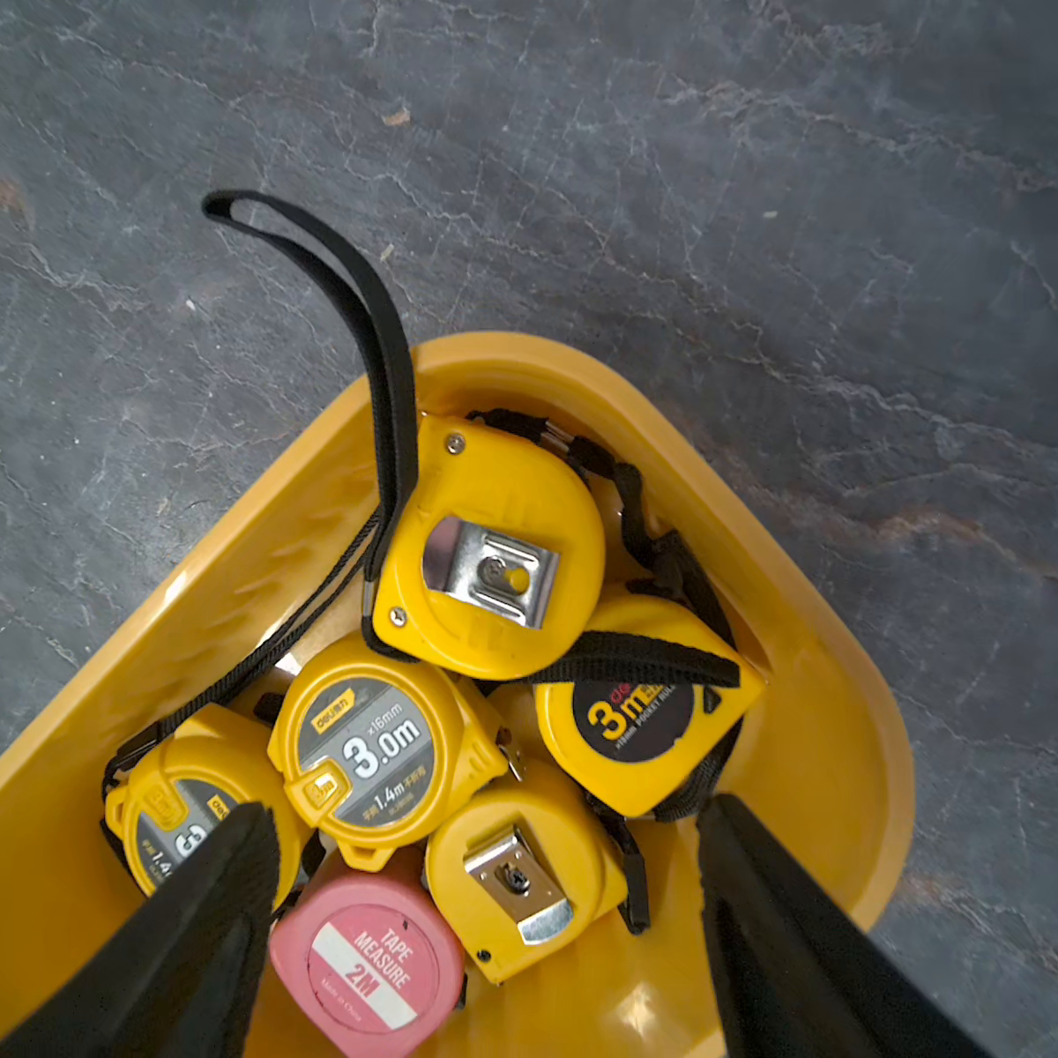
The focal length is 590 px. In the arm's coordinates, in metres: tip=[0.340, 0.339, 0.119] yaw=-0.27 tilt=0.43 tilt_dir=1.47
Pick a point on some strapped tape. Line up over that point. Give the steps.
Strapped tape: pixel (633, 723)
Spot straight below the gripper: (510, 658)
Gap right in the image: about 0.037 m
Gap up in the image: about -0.009 m
Image right, in the arm's axes = (cos(yaw), sin(yaw)) = (cos(-0.27), sin(-0.27)) = (0.964, -0.267)
Image up, in the arm's axes = (-sin(yaw), cos(yaw)) = (0.267, 0.964)
Move = gap right * image right + gap up * image up = 0.037 * (0.964, -0.267) + (-0.009) * (0.267, 0.964) = (0.033, -0.019) m
New position = tip + move = (0.340, 0.339) + (0.033, -0.019) = (0.373, 0.320) m
Distance to move = sqrt(0.033^2 + (-0.019)^2) = 0.038 m
Already lined up (within 0.02 m)? 0.038 >= 0.02, so no
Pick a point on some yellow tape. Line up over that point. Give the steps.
Yellow tape: pixel (380, 742)
Spot straight below the gripper: (510, 658)
Gap right in the image: about -0.037 m
Gap up in the image: about -0.015 m
Image right, in the arm's axes = (cos(yaw), sin(yaw)) = (cos(-0.27), sin(-0.27)) = (0.964, -0.267)
Image up, in the arm's axes = (-sin(yaw), cos(yaw)) = (0.267, 0.964)
Move = gap right * image right + gap up * image up = -0.037 * (0.964, -0.267) + (-0.015) * (0.267, 0.964) = (-0.040, -0.005) m
New position = tip + move = (0.340, 0.339) + (-0.040, -0.005) = (0.300, 0.334) m
Distance to move = sqrt((-0.040)^2 + (-0.005)^2) = 0.040 m
Already lined up (within 0.02 m)? 0.040 >= 0.02, so no
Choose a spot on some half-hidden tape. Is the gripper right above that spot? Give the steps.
Half-hidden tape: pixel (178, 805)
Spot straight below the gripper: (510, 658)
Gap right in the image: about -0.101 m
Gap up in the image: about -0.036 m
Image right, in the arm's axes = (cos(yaw), sin(yaw)) = (cos(-0.27), sin(-0.27)) = (0.964, -0.267)
Image up, in the arm's axes = (-sin(yaw), cos(yaw)) = (0.267, 0.964)
Move = gap right * image right + gap up * image up = -0.101 * (0.964, -0.267) + (-0.036) * (0.267, 0.964) = (-0.107, -0.008) m
New position = tip + move = (0.340, 0.339) + (-0.107, -0.008) = (0.233, 0.331) m
Distance to move = sqrt((-0.107)^2 + (-0.008)^2) = 0.107 m
Lined up (within 0.02 m)? 0.107 >= 0.02, so no
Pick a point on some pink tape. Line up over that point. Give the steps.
Pink tape: pixel (366, 957)
Spot straight below the gripper: (510, 658)
Gap right in the image: about -0.045 m
Gap up in the image: about -0.087 m
Image right, in the arm's axes = (cos(yaw), sin(yaw)) = (cos(-0.27), sin(-0.27)) = (0.964, -0.267)
Image up, in the arm's axes = (-sin(yaw), cos(yaw)) = (0.267, 0.964)
Move = gap right * image right + gap up * image up = -0.045 * (0.964, -0.267) + (-0.087) * (0.267, 0.964) = (-0.067, -0.072) m
New position = tip + move = (0.340, 0.339) + (-0.067, -0.072) = (0.273, 0.267) m
Distance to move = sqrt((-0.067)^2 + (-0.072)^2) = 0.098 m
Already lined up (within 0.02 m)? 0.098 >= 0.02, so no
